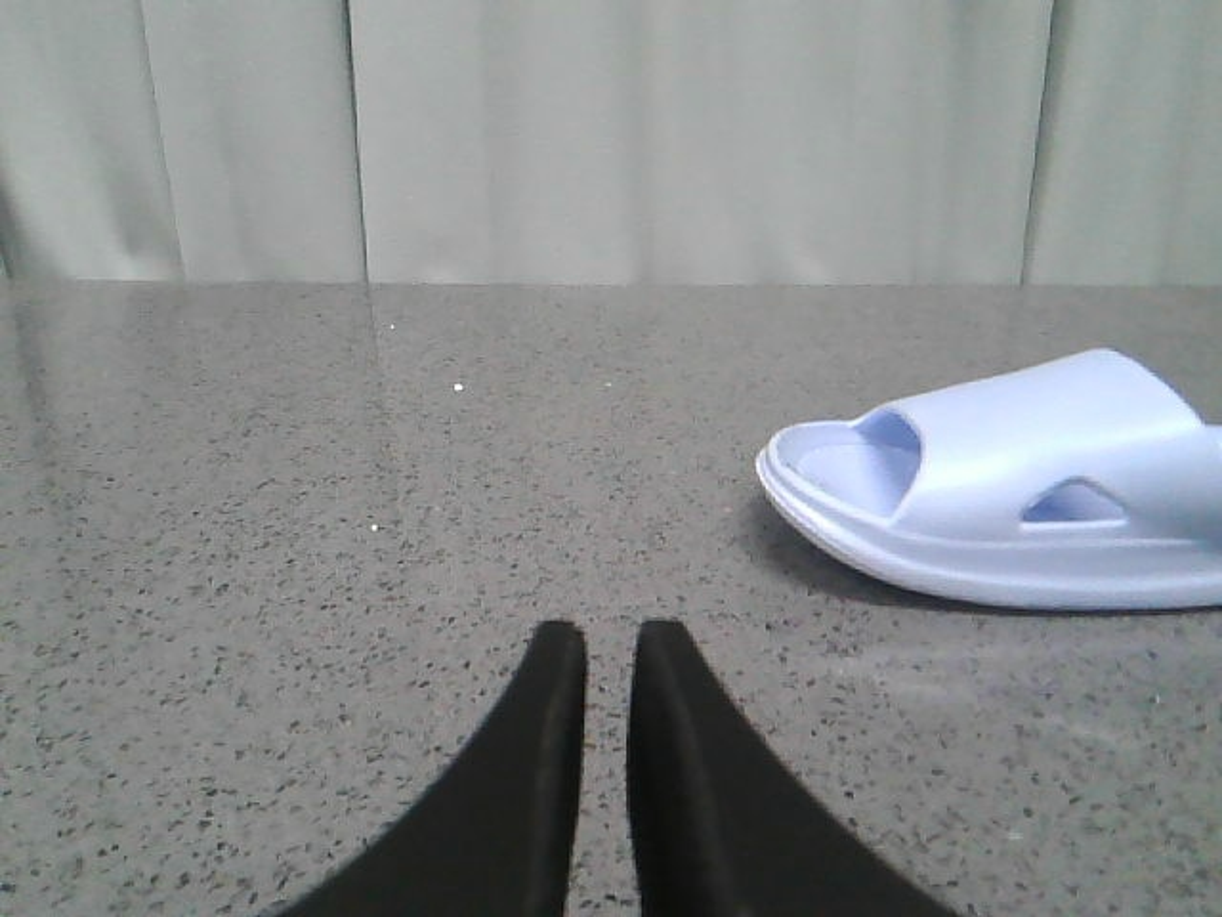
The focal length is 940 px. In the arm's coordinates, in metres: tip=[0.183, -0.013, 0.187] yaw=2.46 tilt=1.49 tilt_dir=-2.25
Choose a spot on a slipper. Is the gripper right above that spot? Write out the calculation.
Slipper: at (1012, 507)
Where the gripper would land: below the picture
Gap right in the picture ~ 0.118 m
Gap up in the picture ~ 0.148 m
Picture right, in the arm's axes = (cos(yaw), sin(yaw)) = (cos(2.46), sin(2.46)) = (-0.777, 0.630)
Picture up, in the arm's axes = (-sin(yaw), cos(yaw)) = (-0.630, -0.777)
Move = gap right * picture right + gap up * picture up = 0.118 * (-0.777, 0.630) + 0.148 * (-0.630, -0.777) = (-0.185, -0.041) m
New position = tip + move = (0.183, -0.013) + (-0.185, -0.041) = (-0.002, -0.054) m
Distance to move = sqrt((-0.185)**2 + (-0.041)**2) = 0.189 m
Lined up (within 0.02 m)? 0.189 >= 0.02, so no
